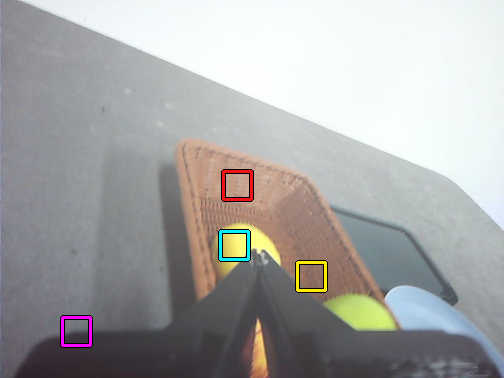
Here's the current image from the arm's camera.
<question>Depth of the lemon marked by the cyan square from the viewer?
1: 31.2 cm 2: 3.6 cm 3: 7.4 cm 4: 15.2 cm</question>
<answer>1</answer>
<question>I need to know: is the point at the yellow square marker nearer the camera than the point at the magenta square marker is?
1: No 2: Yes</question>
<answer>1</answer>
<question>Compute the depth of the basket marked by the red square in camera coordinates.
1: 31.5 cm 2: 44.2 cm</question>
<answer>2</answer>
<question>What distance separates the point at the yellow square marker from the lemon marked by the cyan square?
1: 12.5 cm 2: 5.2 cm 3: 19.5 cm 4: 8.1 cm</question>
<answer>1</answer>
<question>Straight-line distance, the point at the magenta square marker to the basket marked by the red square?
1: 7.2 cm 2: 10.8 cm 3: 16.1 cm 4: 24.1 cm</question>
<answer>4</answer>
